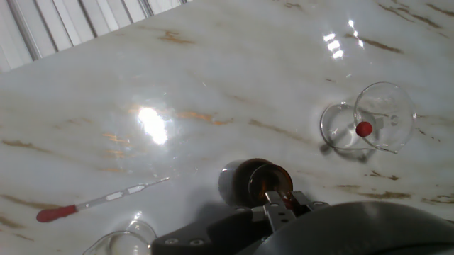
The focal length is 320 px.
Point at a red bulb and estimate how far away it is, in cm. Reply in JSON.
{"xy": [364, 127], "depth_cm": 29.2}
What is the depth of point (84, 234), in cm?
35.8
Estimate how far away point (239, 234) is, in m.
0.13
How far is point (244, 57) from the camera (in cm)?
40.9
